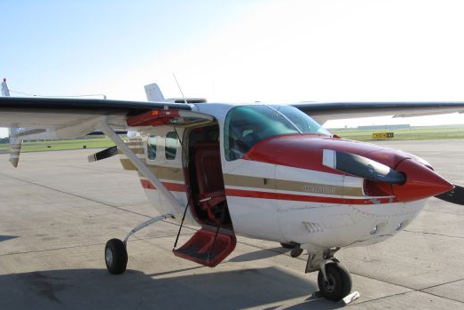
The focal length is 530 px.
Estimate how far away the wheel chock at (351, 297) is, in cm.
589.8
